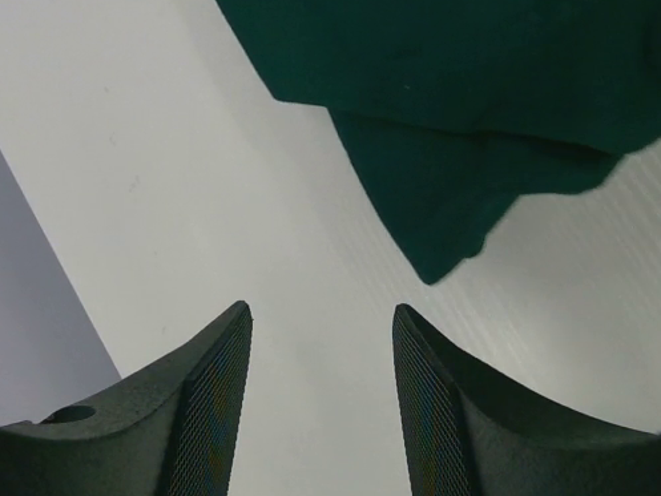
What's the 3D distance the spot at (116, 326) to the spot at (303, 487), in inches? 6.9
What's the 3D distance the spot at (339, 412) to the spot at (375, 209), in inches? 4.9
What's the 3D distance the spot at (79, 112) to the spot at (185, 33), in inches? 4.3
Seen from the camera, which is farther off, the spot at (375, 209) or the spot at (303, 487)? spot at (303, 487)
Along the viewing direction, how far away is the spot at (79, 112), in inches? 13.1
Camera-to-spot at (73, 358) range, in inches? 15.8
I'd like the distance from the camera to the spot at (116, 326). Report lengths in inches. 14.8
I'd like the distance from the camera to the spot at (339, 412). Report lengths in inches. 11.4
